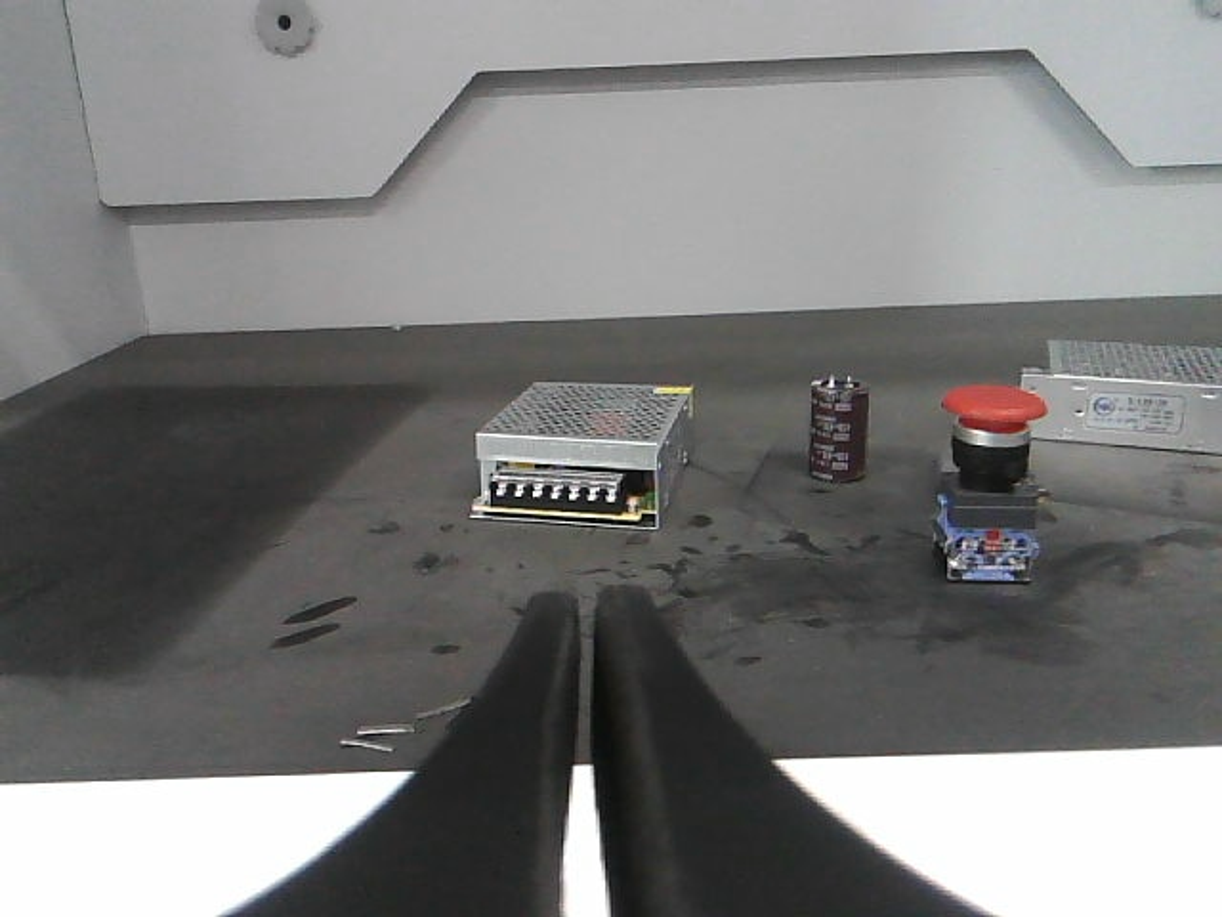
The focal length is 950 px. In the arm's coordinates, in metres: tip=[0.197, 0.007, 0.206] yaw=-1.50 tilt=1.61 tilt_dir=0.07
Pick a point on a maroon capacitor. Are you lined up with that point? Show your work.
Maroon capacitor: at (839, 426)
Going straight down, the gripper lands: below the image
Error right in the image ~ 0.136 m
Error up in the image ~ 0.365 m
Image right, in the arm's axes = (cos(yaw), sin(yaw)) = (cos(-1.50), sin(-1.50)) = (0.071, -0.997)
Image up, in the arm's axes = (-sin(yaw), cos(yaw)) = (0.997, 0.071)
Move = error right * image right + error up * image up = 0.136 * (0.071, -0.997) + 0.365 * (0.997, 0.071) = (0.374, -0.110) m
New position = tip + move = (0.197, 0.007) + (0.374, -0.110) = (0.571, -0.103) m
Distance to move = sqrt(0.374**2 + (-0.110)**2) = 0.390 m
Lined up (within 0.02 m)? 0.390 >= 0.02, so no
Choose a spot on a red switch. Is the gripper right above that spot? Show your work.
Red switch: at (991, 484)
Going straight down, the gripper lands: below the image
Error right in the image ~ 0.166 m
Error up in the image ~ 0.249 m
Image right, in the arm's axes = (cos(yaw), sin(yaw)) = (cos(-1.50), sin(-1.50)) = (0.071, -0.997)
Image up, in the arm's axes = (-sin(yaw), cos(yaw)) = (0.997, 0.071)
Move = error right * image right + error up * image up = 0.166 * (0.071, -0.997) + 0.249 * (0.997, 0.071) = (0.260, -0.148) m
New position = tip + move = (0.197, 0.007) + (0.260, -0.148) = (0.457, -0.141) m
Distance to move = sqrt(0.260**2 + (-0.148)**2) = 0.299 m
Lined up (within 0.02 m)? 0.299 >= 0.02, so no
